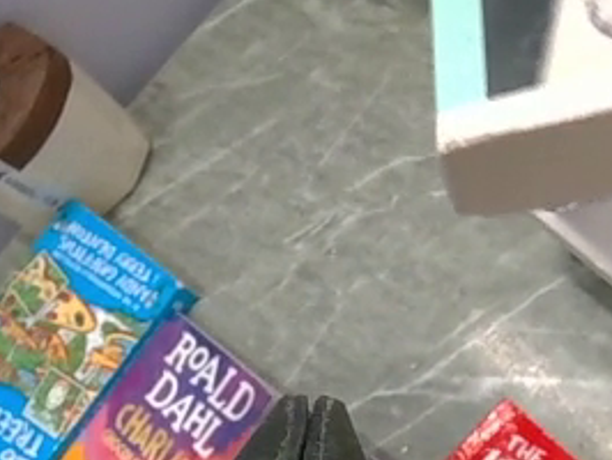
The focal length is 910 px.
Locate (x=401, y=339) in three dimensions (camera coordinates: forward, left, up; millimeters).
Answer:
(539, -58, -66)

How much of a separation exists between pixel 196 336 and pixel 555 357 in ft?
0.759

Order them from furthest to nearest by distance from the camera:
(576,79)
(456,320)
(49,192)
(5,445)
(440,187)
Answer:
(49,192), (5,445), (440,187), (456,320), (576,79)

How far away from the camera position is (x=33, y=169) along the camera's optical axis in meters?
0.638

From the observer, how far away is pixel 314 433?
0.121 metres

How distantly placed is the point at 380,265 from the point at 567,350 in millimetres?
132

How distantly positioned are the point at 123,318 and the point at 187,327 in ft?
0.164

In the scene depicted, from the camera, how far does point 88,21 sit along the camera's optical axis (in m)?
0.728

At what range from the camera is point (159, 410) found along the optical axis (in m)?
0.574

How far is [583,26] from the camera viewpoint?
127mm

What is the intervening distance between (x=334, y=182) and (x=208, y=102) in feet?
0.481

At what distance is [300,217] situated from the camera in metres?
0.616

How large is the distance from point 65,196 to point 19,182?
0.037 meters

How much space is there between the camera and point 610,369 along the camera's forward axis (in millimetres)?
474

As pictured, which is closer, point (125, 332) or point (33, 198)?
point (125, 332)

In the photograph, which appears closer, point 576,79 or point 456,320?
point 576,79

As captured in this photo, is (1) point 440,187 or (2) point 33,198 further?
(2) point 33,198

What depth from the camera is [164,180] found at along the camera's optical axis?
690 mm

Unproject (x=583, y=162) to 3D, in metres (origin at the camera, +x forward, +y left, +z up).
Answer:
(0.129, -0.040, 0.010)

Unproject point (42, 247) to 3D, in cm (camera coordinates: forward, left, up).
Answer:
(67.0, 19.2, -1.4)

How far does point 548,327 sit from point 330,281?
0.147 metres

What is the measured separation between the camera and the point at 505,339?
0.509 metres

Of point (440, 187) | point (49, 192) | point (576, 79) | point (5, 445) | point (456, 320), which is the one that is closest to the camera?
point (576, 79)
